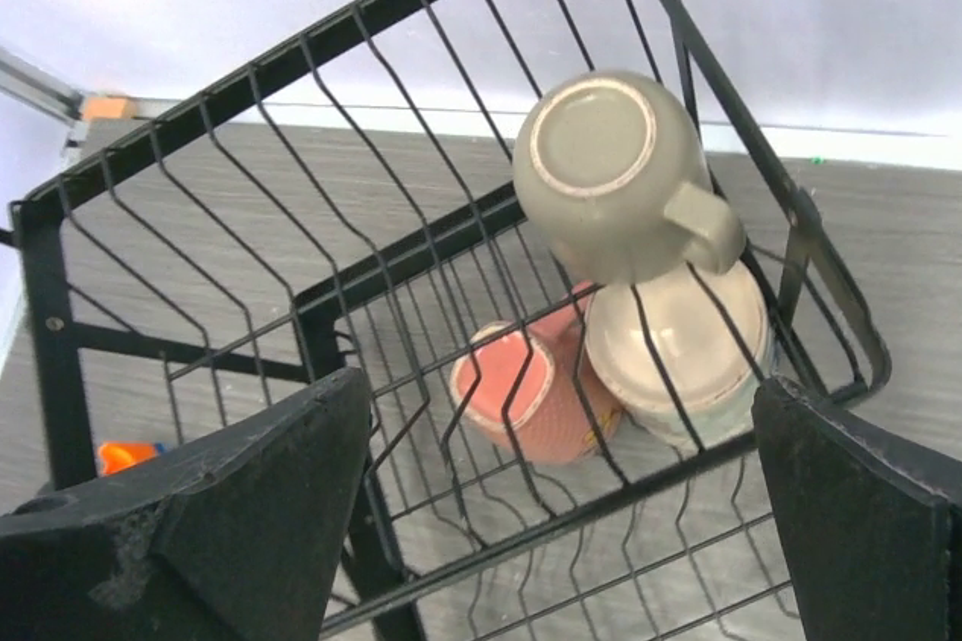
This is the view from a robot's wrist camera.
Input: As seen in the frame, should the beige-grey mug @ (x=626, y=213) be carried up or down to reach the orange mug @ (x=546, y=421)? Format: JSON
Output: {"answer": "down"}
Input: Camera-relative depth: does the orange mug @ (x=546, y=421) move closer or farther to get to the beige-grey mug @ (x=626, y=213)? Format: JSON
Output: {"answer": "closer"}
Input: Looking at this image, is the beige-grey mug @ (x=626, y=213) too wide for a gripper whose fingers open to 0.03 metres? Format: JSON
Output: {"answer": true}
Input: Does the beige-grey mug @ (x=626, y=213) need moving right or left to be centred horizontally in the frame? Format: JSON
Output: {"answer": "left"}
